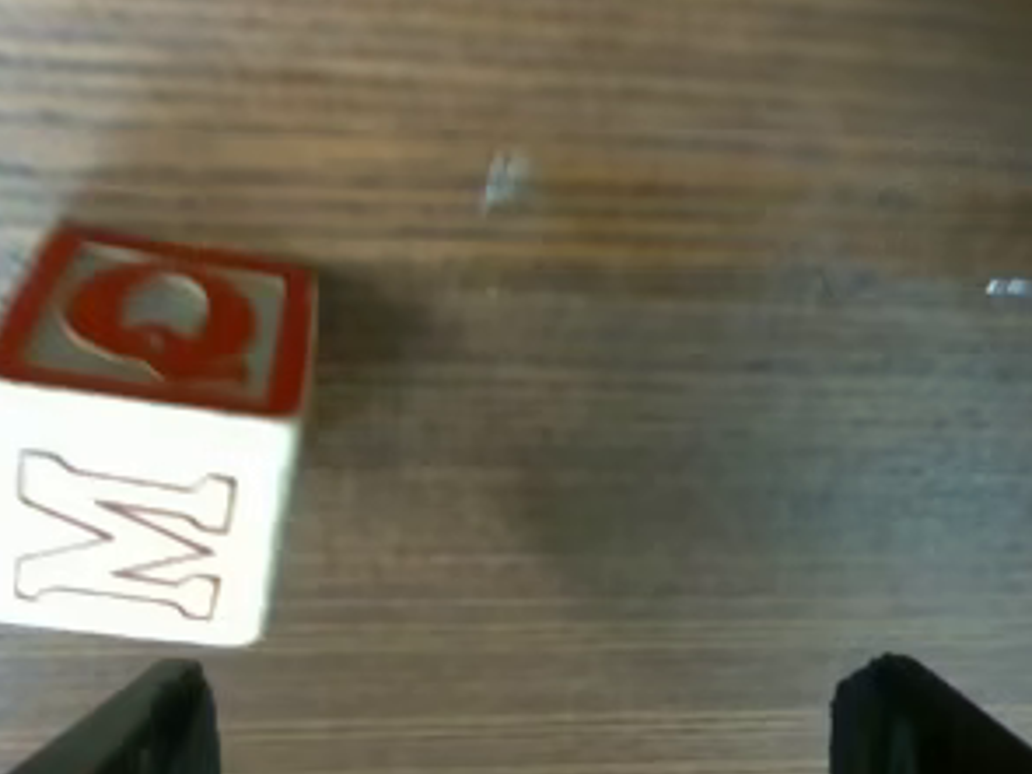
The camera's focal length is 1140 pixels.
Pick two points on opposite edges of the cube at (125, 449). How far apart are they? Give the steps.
True size ≈ 4.2 cm
Edge pixels: (94, 631), (162, 241)
Apparent size = √((162 - 94)² + (631 - 241)²) = 396 px
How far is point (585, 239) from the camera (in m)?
0.132
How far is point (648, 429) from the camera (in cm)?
14.8
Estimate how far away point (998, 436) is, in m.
0.154
